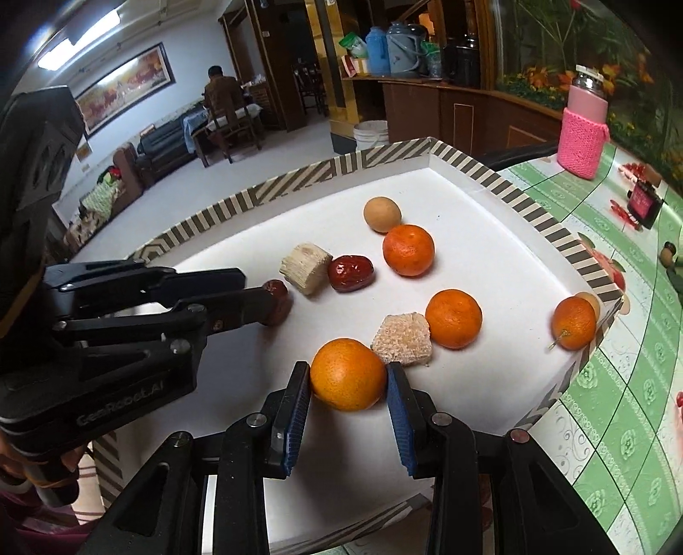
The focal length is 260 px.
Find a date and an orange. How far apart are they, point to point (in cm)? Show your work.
Date: pixel (349, 272), depth ≈ 15.4 cm
Orange: pixel (347, 374), depth ≈ 10.4 cm
Offset across the image ≈ 4.7 cm
Depth offset = 15.4 − 10.4 = 5.0 cm
Total distance = √(offset across the image² + depth offset²) = √(4.7² + 5.0²) = 6.9 cm
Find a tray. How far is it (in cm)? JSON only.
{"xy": [501, 249], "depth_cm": 17.0}
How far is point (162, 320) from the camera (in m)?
0.079
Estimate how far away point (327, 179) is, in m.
0.206
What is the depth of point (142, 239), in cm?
193.9
